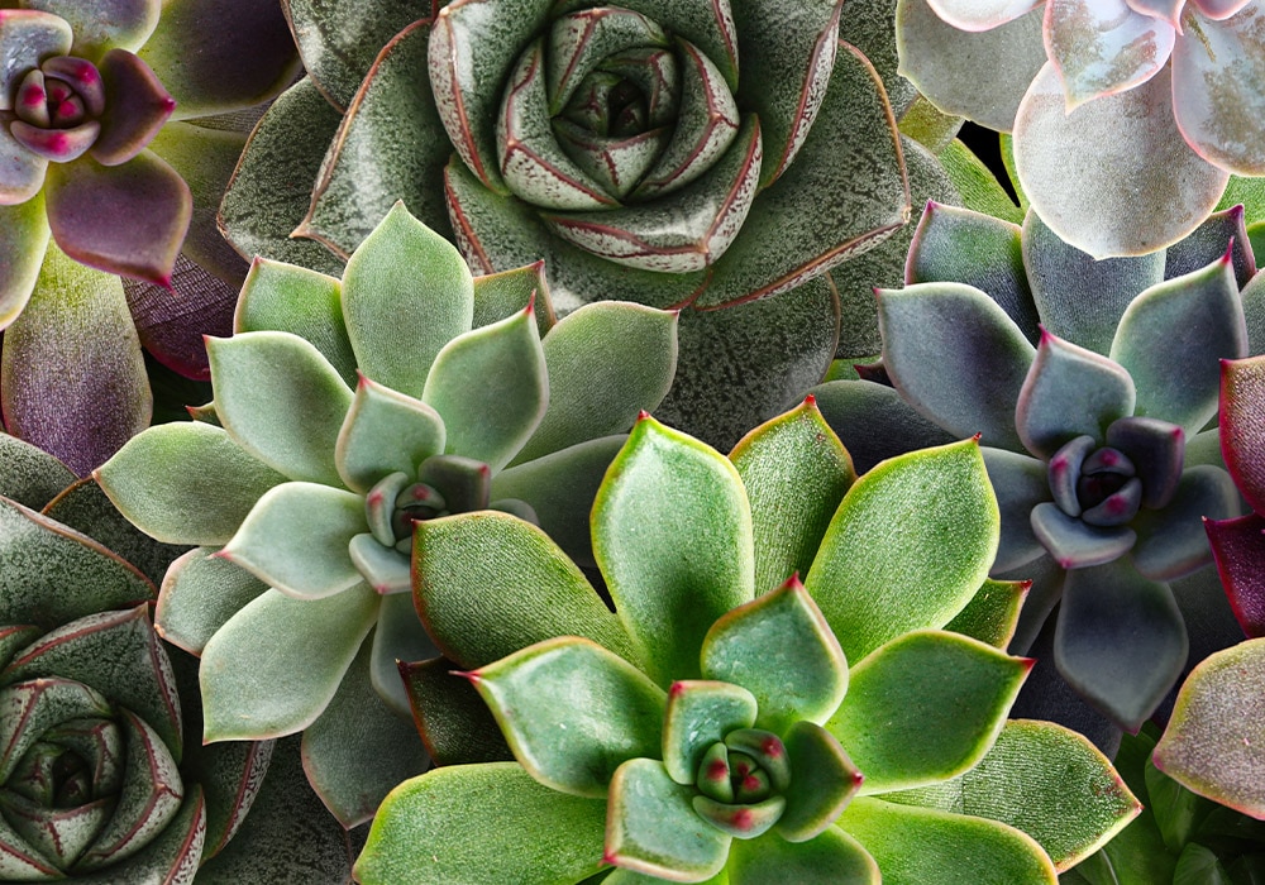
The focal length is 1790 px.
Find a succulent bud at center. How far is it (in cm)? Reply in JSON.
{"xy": [743, 783], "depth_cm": 28.0}
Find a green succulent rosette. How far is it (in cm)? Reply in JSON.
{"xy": [364, 478], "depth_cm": 32.0}
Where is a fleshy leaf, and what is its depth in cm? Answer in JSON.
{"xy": [673, 545], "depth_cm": 28.7}
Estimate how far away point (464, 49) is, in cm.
33.1
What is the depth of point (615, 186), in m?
0.346
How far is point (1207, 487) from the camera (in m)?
0.312
